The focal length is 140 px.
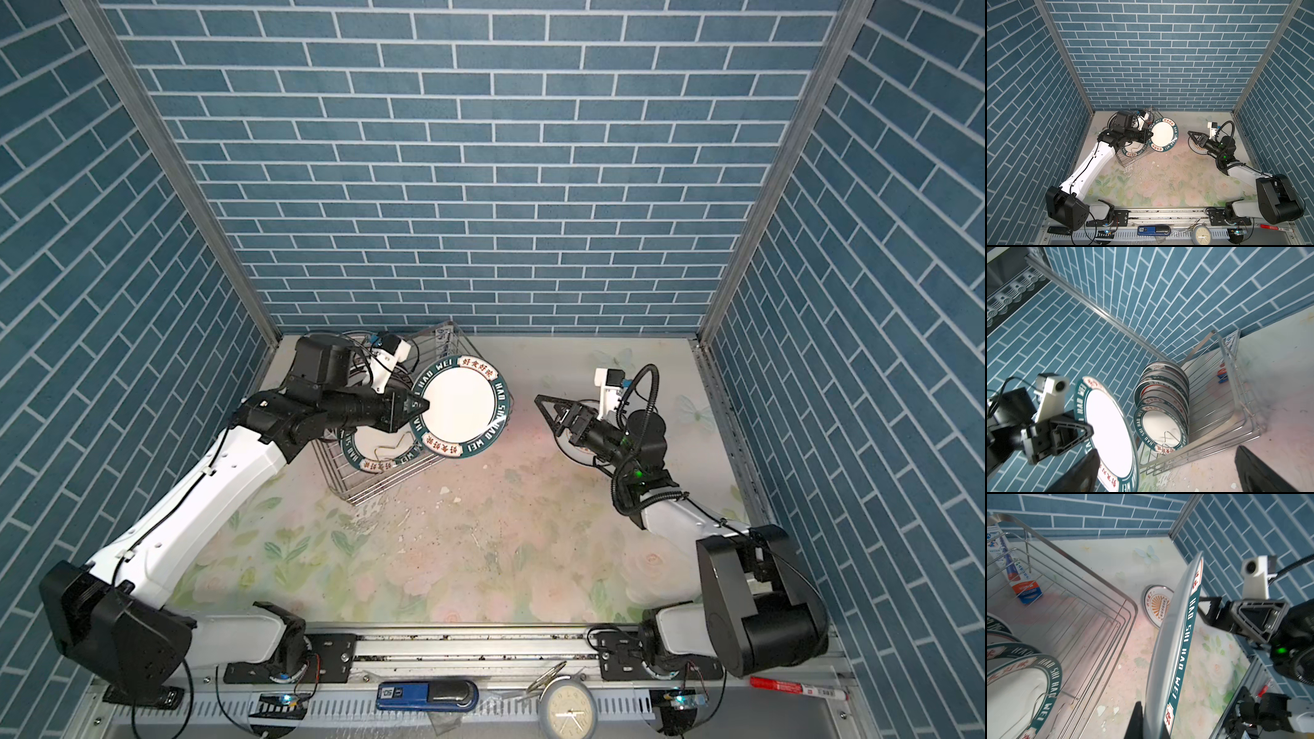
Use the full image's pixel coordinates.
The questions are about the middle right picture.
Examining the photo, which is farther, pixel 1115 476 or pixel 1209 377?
pixel 1209 377

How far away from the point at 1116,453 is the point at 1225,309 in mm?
488

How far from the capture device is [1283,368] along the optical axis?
0.269m

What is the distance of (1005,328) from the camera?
0.717m

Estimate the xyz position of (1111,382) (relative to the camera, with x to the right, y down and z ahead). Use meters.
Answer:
(-0.212, 0.075, 0.806)

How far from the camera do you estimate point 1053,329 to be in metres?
0.774

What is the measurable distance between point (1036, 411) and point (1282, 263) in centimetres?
60.7

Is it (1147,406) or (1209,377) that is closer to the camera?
(1147,406)

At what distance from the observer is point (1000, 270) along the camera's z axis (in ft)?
2.357

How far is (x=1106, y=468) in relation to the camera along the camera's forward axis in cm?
23.2

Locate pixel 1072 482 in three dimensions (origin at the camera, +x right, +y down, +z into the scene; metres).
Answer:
(-0.040, 0.054, 0.074)

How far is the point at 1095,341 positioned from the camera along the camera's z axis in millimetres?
823

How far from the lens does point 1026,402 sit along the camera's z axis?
0.296 m

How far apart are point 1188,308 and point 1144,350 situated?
43.4 centimetres

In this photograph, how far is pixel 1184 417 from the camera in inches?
15.30

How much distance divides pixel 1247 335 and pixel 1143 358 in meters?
0.586

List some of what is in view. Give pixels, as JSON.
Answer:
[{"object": "silver wire dish rack", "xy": [1221, 412]}]

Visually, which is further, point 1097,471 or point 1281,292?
point 1281,292
